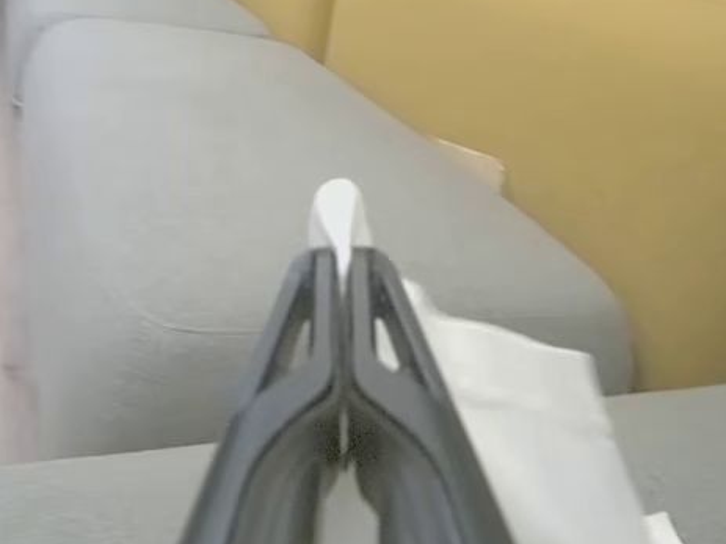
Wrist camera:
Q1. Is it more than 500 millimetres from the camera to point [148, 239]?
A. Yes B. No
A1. A

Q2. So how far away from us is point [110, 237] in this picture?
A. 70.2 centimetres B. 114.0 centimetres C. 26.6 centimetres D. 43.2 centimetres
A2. A

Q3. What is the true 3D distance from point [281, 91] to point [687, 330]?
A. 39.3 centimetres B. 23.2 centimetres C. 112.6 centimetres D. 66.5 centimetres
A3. D

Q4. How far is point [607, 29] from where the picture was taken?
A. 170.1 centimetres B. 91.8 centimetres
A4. B

